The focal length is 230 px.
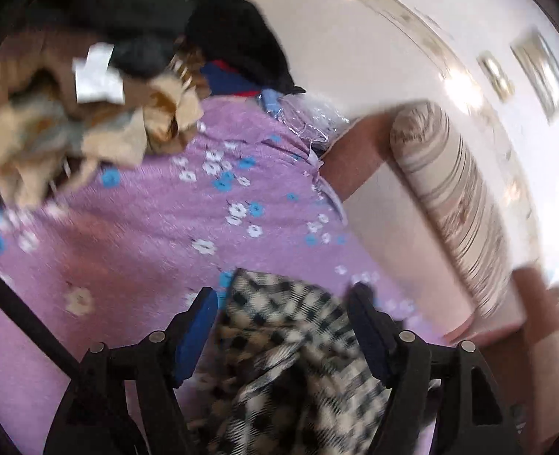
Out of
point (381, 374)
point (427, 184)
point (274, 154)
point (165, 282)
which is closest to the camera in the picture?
point (381, 374)

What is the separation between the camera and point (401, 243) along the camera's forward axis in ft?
1.63

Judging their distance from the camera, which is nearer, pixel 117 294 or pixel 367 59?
pixel 117 294

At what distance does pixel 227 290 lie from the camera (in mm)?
214

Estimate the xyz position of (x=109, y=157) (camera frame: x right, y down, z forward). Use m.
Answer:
(-0.148, -0.062, 0.149)

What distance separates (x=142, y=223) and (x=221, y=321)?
11.8 cm

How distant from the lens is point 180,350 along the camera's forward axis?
6.7cm

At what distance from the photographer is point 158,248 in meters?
0.19

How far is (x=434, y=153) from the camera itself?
1.311 ft

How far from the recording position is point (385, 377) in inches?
2.46

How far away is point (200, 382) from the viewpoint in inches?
5.78

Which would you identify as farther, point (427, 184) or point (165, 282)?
point (427, 184)

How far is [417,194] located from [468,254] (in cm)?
23.6

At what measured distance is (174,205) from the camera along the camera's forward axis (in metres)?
0.22

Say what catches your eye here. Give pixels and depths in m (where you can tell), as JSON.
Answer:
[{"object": "striped bolster", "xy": [453, 206], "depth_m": 0.423}, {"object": "black-and-cream checked garment", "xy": [284, 354]}, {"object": "plastic bag", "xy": [306, 114], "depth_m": 0.513}, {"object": "purple flowered bed cover", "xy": [145, 235], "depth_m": 0.183}]

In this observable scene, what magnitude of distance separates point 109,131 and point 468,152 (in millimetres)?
774

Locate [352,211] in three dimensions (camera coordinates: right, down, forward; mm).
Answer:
(167, -37, 501)

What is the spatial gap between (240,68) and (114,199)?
1.327 ft
